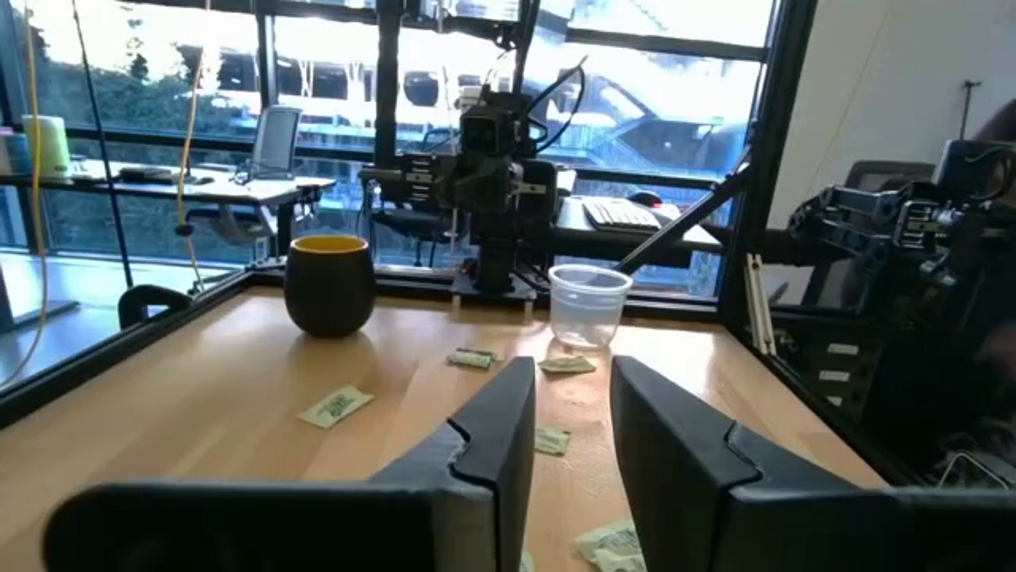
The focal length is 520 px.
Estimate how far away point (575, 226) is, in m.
1.078
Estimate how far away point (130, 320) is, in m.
0.608
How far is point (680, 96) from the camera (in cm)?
323.8
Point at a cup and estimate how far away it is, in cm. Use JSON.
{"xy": [329, 264], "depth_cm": 57.0}
